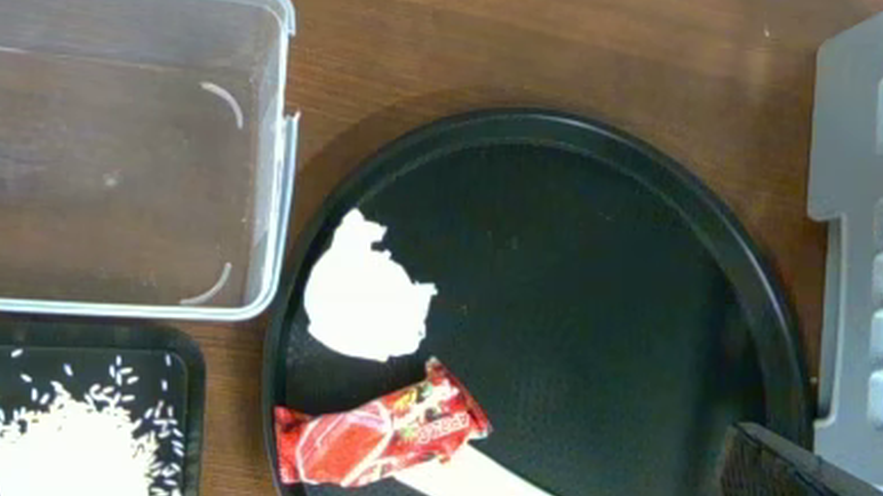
How far away along the pointing direction is the round black tray at column 611, row 328 from the gripper fingertips?
1) 34 cm
2) 16 cm

1

Say whether the arm needs to shift left or right to align with the round black tray at column 611, row 328.
1) right
2) left

1

